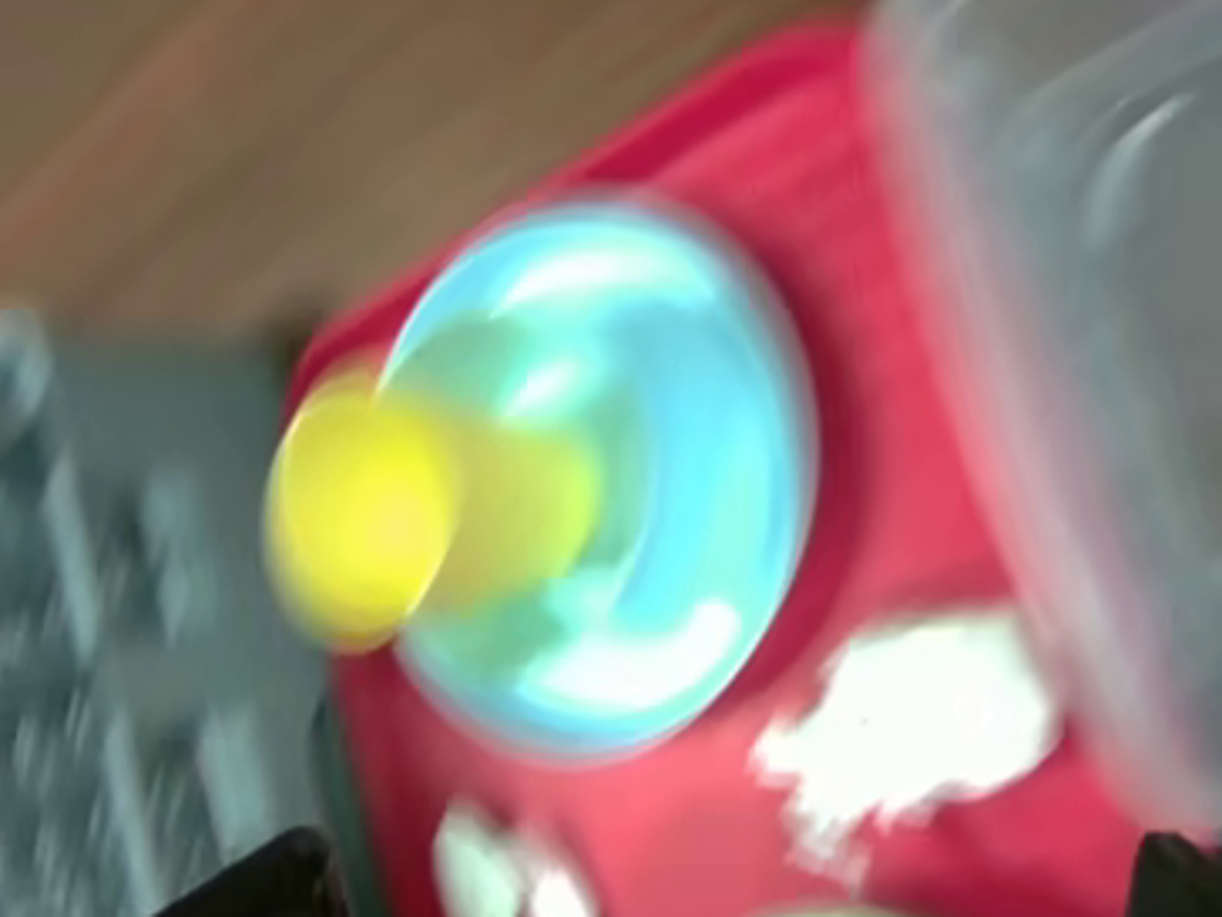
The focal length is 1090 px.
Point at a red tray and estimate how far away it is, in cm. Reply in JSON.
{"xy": [753, 149], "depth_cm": 36.0}
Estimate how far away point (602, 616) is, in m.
0.384
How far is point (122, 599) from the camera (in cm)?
38.7
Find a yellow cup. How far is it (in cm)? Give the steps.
Position in the image: (431, 502)
Edge pixels: (271, 484), (559, 574)
Apparent size = sqrt((559 - 271)^2 + (574 - 484)^2) = 302 px
Real size: about 9.4 cm
Depth = focal length * real size / apparent size = 1090 * 9.4 / 302 = 33.9 cm
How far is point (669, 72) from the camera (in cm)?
38.0
